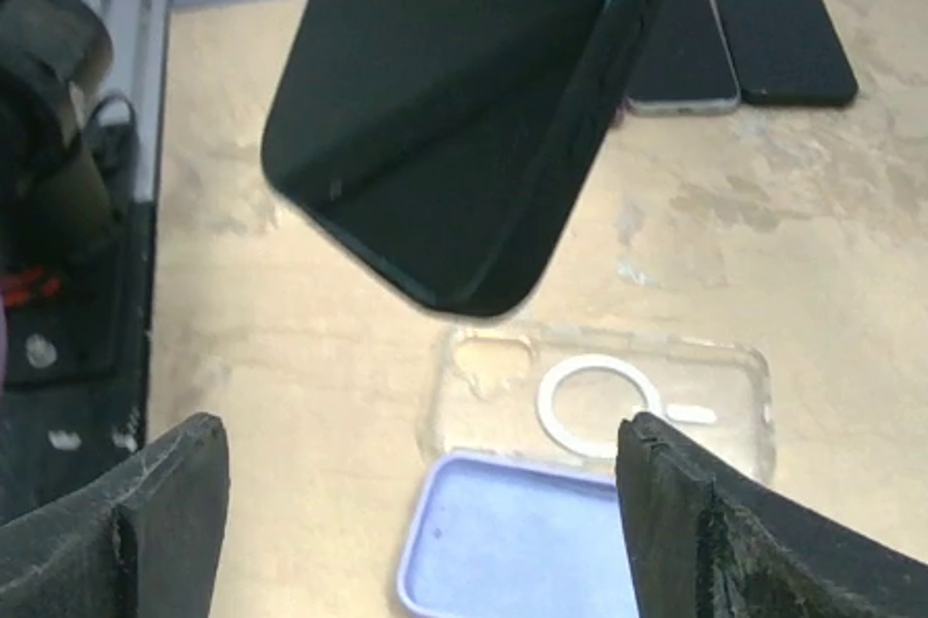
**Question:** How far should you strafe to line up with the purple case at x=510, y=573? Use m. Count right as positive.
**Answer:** 0.033

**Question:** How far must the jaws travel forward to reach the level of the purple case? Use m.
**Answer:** 0.071

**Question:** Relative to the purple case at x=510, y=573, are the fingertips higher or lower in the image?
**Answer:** higher

